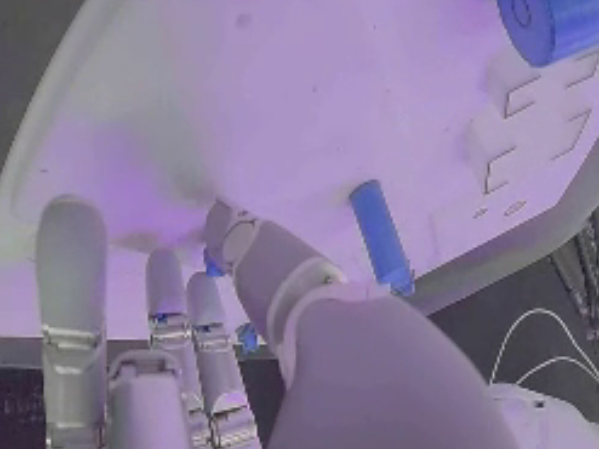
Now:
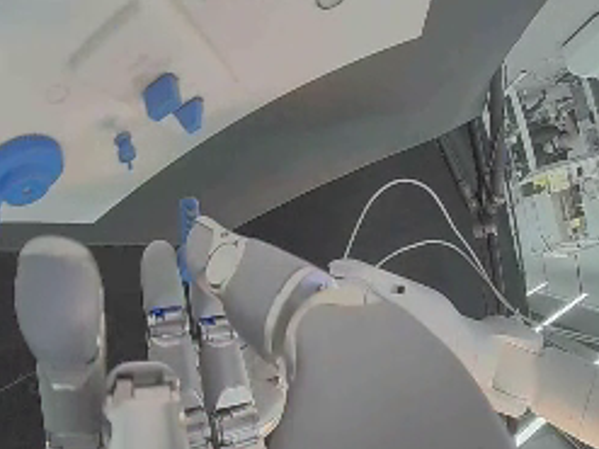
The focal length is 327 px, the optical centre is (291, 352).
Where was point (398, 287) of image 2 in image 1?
[538, 403]
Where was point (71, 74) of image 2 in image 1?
[348, 260]
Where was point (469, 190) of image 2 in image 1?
[579, 297]
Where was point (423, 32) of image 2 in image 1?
[555, 202]
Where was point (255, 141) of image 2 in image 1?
[423, 287]
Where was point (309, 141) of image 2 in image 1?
[457, 280]
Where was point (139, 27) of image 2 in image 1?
[403, 236]
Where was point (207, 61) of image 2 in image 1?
[427, 250]
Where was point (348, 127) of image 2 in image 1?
[487, 266]
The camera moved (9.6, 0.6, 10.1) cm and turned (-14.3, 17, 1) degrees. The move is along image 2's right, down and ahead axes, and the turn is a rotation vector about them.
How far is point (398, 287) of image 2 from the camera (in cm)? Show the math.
In image 1: (538, 403)
Lens distortion: too large to triangulate
Depth ≈ 31.1 cm
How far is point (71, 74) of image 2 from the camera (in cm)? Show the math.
In image 1: (348, 260)
Lens distortion: too large to triangulate
Depth ≈ 13.6 cm
